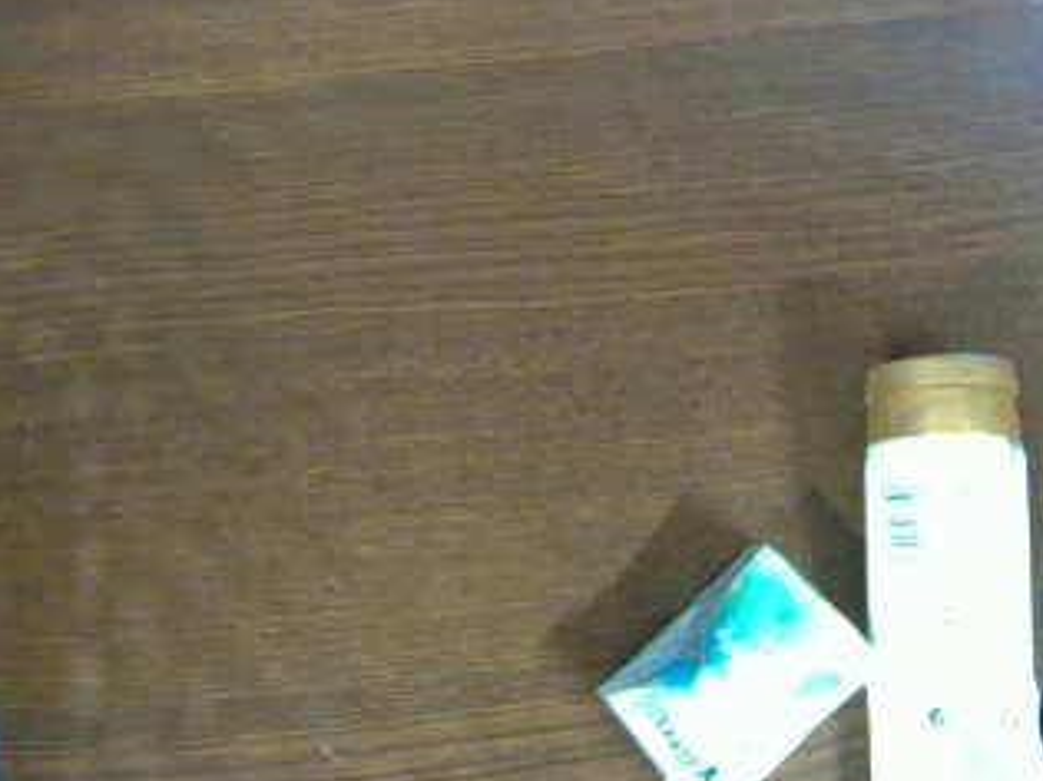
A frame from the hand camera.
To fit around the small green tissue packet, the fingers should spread 5.1 centimeters.
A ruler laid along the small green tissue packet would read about 7.3 centimeters.
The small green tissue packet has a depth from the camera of 33.3 centimeters.
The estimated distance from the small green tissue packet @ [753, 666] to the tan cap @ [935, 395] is 10.6 centimeters.
